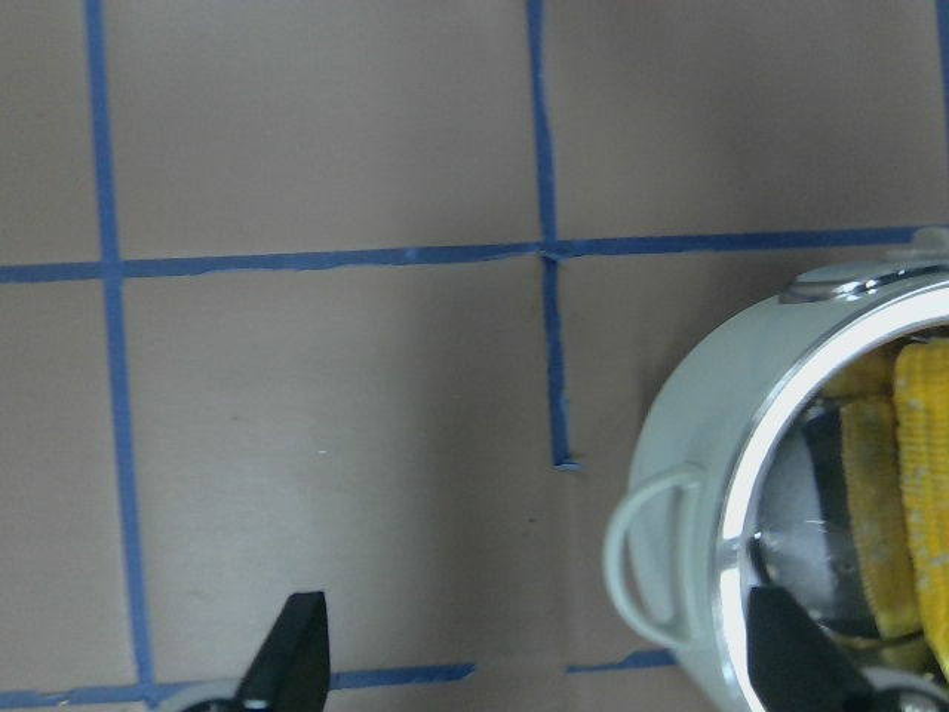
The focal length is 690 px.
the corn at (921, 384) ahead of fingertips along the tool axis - 6.4in
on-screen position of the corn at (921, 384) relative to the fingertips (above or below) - above
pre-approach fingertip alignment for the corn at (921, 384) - 7.5in right, 1.1in up
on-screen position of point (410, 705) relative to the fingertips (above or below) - below
